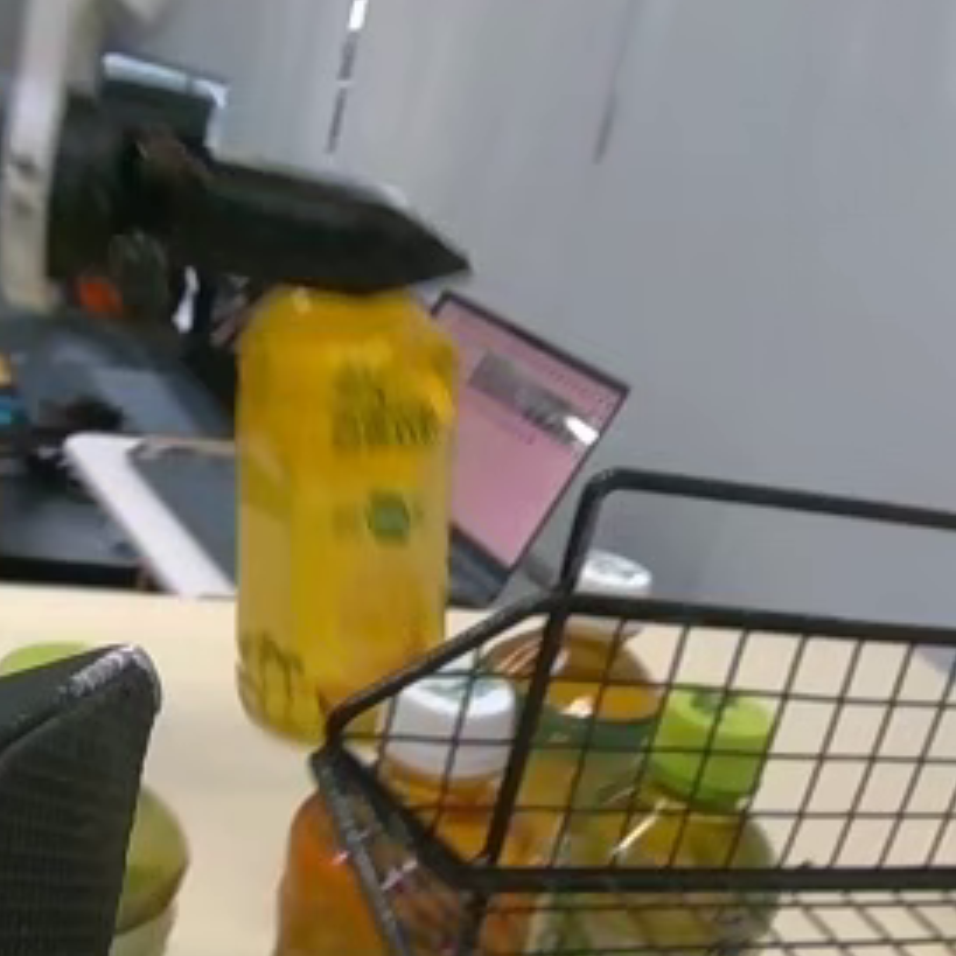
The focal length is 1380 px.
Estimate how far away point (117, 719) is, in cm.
9.3
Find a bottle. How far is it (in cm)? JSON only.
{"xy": [348, 397], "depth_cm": 32.4}
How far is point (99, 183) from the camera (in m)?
0.339
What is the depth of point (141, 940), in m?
0.308
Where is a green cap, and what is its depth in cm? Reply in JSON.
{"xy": [712, 733], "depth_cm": 33.0}
